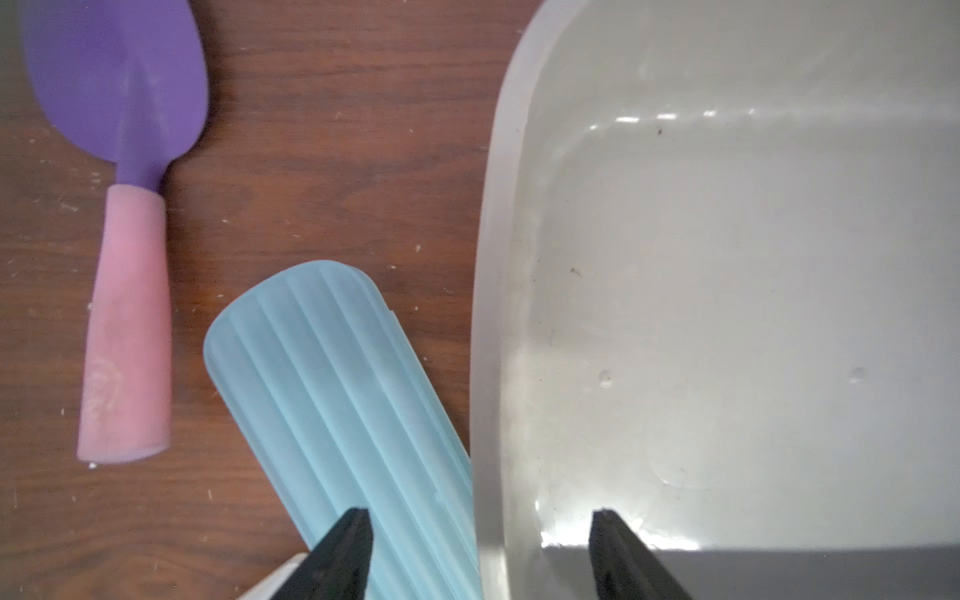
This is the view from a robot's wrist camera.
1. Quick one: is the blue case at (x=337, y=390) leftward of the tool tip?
Yes.
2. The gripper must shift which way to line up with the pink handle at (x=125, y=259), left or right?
Left.
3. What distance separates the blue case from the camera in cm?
14.4 centimeters.
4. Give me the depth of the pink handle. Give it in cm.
13.5 centimeters.
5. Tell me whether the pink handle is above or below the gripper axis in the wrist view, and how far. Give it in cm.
Up 4.7 centimeters.
